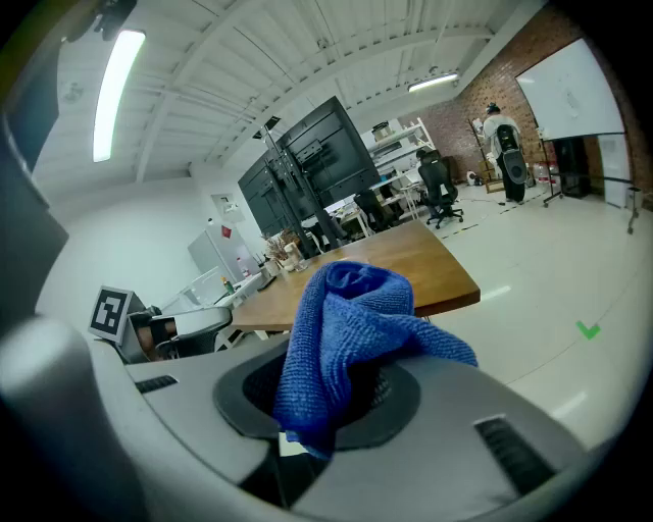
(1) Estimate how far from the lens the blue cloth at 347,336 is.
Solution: about 0.077 m
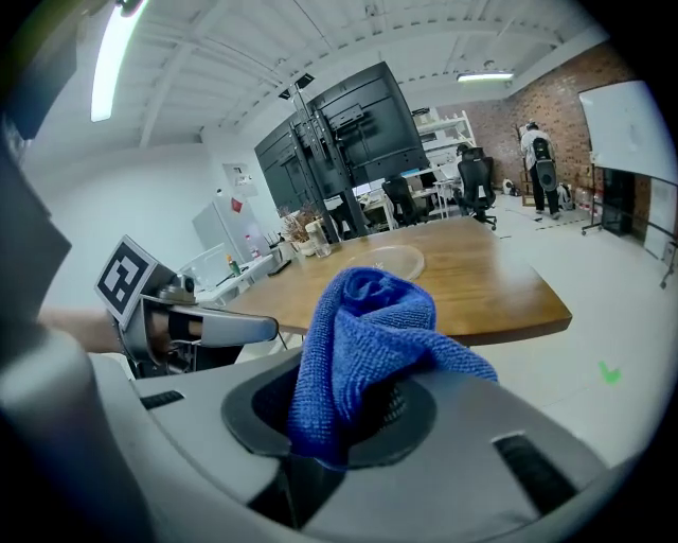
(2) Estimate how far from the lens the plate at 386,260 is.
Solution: about 0.455 m
